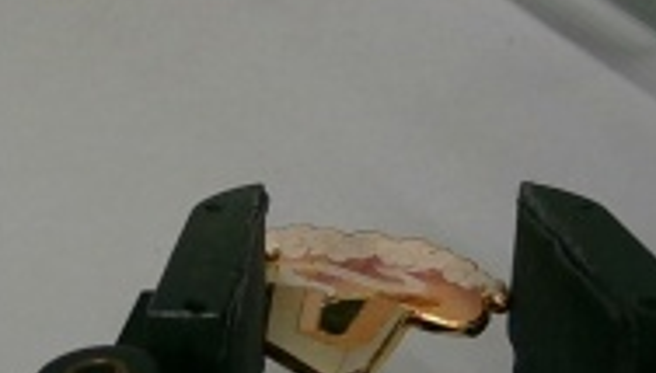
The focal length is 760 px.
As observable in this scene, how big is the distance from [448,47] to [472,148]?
0.106 feet

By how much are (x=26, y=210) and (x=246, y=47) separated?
6.9 cm

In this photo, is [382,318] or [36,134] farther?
[36,134]

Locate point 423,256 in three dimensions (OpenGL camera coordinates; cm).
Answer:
(1.2, -0.9, -9.7)

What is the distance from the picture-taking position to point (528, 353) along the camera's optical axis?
3.60 inches

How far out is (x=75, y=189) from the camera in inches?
7.08

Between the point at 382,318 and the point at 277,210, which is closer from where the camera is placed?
the point at 382,318

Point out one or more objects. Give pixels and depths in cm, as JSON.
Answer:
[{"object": "small gold-edged badge", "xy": [378, 298], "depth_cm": 9.3}]

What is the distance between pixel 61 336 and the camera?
0.16 meters

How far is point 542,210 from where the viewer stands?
0.09m

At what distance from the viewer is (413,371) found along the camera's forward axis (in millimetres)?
152

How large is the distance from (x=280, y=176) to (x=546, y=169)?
0.06 meters

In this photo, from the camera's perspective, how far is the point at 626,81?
0.19 m

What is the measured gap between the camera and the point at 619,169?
174mm

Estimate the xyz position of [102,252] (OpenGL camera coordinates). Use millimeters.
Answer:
(-51, -15, -170)

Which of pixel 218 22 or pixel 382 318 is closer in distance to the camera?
pixel 382 318

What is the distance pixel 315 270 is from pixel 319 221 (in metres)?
0.07

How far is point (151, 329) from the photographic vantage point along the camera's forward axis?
0.233 feet
